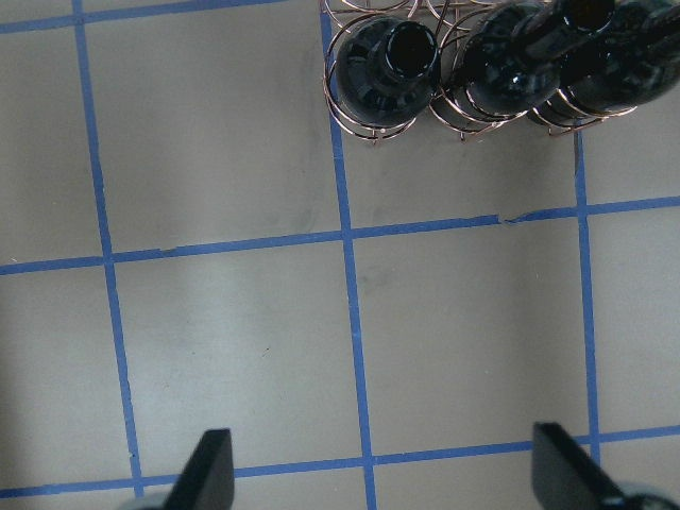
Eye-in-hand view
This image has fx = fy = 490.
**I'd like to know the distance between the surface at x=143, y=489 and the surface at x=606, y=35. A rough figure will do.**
587 mm

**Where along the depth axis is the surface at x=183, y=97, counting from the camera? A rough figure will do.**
485 mm

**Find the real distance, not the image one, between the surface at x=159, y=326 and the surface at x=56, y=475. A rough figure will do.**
199 mm

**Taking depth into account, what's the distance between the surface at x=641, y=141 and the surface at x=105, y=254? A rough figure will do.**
548 mm

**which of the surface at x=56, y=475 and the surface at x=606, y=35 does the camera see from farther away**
The surface at x=56, y=475

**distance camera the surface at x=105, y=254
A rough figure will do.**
498 mm

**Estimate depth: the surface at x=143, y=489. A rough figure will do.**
518 mm

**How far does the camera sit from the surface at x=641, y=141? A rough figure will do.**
485 mm

